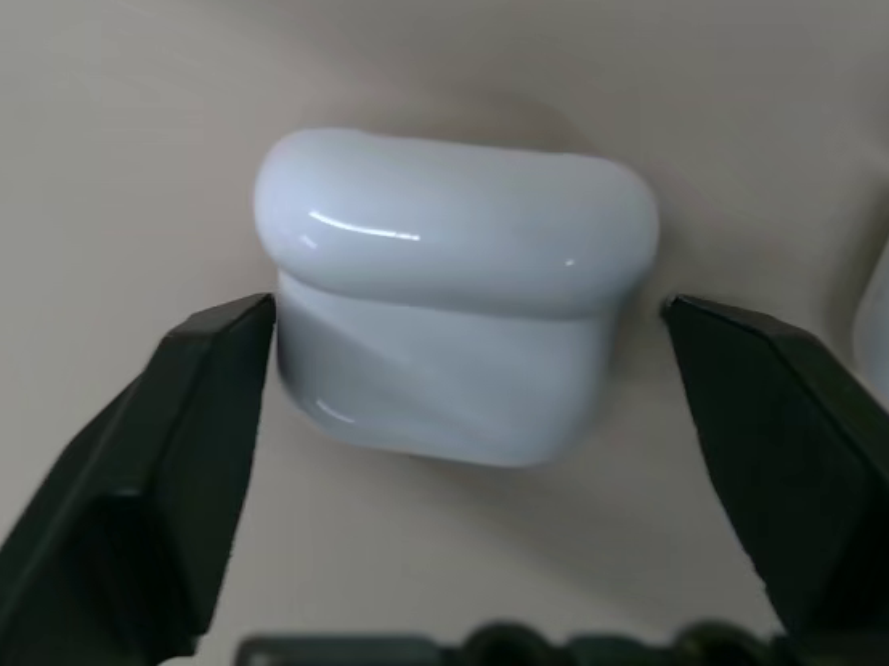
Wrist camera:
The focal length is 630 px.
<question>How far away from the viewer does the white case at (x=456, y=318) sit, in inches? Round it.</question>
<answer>About 3 in.</answer>
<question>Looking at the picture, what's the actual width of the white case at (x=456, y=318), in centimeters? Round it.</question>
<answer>That'd be about 5 cm.</answer>
